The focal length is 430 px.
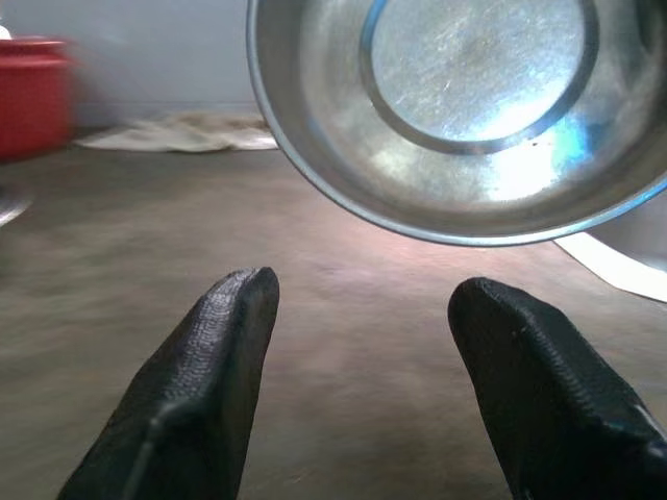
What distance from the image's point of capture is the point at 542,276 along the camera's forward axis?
0.200 meters

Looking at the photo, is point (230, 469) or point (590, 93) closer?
point (230, 469)

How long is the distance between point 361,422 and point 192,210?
0.222 metres

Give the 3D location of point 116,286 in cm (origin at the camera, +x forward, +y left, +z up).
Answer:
(19.8, 10.3, -1.8)

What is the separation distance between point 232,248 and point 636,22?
0.199 m

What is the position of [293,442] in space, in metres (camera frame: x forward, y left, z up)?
(0.116, 0.012, -0.053)

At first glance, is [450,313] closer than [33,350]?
Yes

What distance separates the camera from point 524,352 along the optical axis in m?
0.069

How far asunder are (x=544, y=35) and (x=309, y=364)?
0.140 metres

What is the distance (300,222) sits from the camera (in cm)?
27.5

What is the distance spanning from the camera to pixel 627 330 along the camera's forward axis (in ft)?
0.529

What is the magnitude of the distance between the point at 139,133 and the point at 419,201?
507mm

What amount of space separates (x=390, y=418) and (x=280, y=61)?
4.91 inches

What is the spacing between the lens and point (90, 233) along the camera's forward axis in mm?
262

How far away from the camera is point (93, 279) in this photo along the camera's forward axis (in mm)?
205

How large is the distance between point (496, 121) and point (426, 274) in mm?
78

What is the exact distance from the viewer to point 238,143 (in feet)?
1.653

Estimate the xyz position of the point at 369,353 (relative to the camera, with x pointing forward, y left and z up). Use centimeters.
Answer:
(15.1, -1.2, -3.7)

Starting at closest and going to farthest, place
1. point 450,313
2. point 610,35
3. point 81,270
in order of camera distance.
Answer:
1. point 450,313
2. point 610,35
3. point 81,270

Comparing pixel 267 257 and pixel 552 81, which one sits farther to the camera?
pixel 267 257

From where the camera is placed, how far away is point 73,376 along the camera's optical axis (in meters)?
0.143

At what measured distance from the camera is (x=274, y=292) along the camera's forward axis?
0.105 meters

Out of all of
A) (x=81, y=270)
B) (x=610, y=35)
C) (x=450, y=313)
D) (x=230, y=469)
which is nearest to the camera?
(x=230, y=469)
